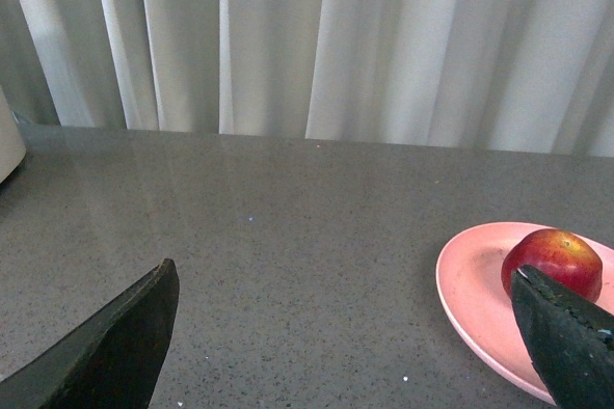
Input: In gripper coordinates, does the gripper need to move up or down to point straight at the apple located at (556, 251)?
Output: It's down in the gripper's frame.
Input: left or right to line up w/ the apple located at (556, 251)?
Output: Confirmed: right.
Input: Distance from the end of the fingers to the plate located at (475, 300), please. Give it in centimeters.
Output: Around 35.4 cm, I'd say.
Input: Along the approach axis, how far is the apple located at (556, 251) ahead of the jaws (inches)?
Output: 8.1 in ahead.
